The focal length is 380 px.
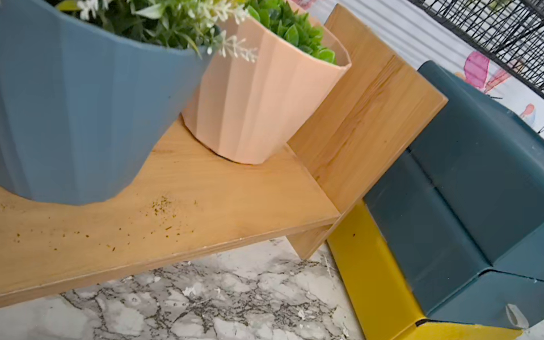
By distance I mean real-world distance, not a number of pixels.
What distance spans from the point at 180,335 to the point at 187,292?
0.038 m

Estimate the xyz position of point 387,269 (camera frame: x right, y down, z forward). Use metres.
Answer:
(0.115, 0.094, 0.389)

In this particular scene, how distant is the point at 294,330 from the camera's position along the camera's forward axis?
0.362 metres

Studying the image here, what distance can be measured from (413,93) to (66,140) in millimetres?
286

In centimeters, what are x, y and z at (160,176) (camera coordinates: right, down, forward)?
(-8.7, 0.5, 29.5)

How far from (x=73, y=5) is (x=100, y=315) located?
0.206 metres

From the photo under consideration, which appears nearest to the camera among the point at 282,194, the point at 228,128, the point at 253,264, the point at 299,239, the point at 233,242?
the point at 233,242

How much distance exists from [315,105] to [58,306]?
0.249 metres

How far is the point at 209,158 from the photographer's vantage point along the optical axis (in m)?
0.346

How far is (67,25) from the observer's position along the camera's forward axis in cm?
14.7

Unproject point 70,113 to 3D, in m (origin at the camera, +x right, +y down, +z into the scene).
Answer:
(-0.095, -0.024, 0.175)

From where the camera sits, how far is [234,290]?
0.356 m

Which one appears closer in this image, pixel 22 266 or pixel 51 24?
pixel 51 24

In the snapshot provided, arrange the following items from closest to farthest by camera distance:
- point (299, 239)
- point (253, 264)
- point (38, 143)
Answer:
point (38, 143)
point (253, 264)
point (299, 239)

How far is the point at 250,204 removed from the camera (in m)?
0.332

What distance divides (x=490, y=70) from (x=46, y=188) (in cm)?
64.6

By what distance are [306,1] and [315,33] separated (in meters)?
0.231

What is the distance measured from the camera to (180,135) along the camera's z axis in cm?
34.5

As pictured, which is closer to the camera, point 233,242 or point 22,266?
point 22,266

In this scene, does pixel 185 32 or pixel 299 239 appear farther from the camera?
pixel 299 239

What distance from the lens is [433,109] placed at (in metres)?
0.340

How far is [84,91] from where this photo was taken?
0.168 meters

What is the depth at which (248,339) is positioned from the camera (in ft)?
1.077
